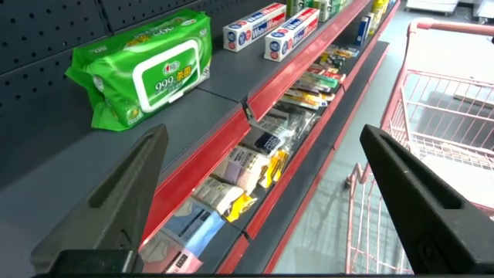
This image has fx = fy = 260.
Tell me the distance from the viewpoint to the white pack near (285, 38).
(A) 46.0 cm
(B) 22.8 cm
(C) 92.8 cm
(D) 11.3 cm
A
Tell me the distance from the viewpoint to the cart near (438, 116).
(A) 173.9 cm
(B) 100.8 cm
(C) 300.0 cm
A
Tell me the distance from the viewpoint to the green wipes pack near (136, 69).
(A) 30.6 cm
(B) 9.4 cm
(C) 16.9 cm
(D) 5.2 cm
A
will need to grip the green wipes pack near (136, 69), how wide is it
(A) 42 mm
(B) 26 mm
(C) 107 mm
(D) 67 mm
C
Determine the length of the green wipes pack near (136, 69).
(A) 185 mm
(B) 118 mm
A
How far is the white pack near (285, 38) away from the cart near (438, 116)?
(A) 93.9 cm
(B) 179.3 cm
B
